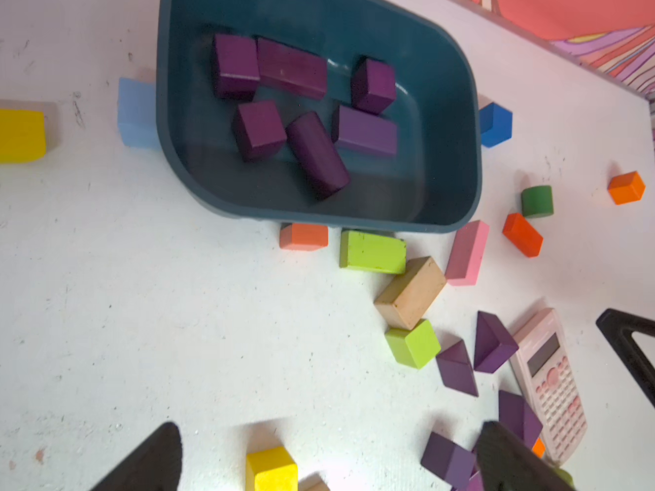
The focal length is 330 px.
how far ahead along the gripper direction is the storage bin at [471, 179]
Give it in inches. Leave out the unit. 8.4
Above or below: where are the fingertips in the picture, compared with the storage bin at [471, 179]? below
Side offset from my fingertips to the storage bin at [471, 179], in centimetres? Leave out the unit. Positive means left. -12.0
